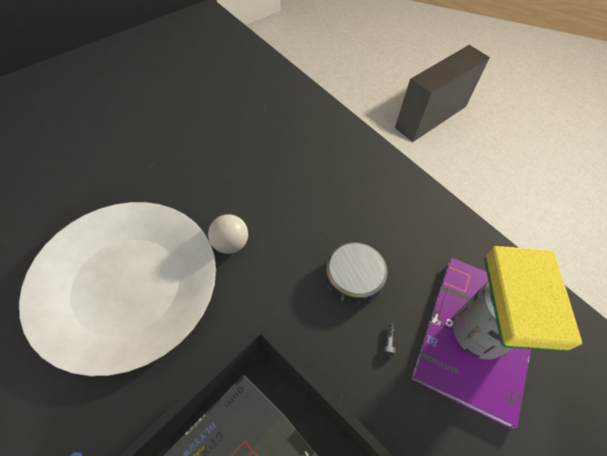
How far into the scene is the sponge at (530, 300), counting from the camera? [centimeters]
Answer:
Approximately 42.0cm.
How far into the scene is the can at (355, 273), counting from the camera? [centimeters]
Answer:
Approximately 56.1cm.
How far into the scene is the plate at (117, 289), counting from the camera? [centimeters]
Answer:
Approximately 56.7cm.
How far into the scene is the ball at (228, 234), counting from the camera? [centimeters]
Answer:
Approximately 56.5cm.
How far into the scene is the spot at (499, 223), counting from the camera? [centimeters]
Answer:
Approximately 154.0cm.
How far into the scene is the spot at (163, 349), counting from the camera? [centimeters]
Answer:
Approximately 50.7cm.
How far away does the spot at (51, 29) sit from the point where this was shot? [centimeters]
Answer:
Approximately 79.5cm.
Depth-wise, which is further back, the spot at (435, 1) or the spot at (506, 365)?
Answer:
The spot at (435, 1).
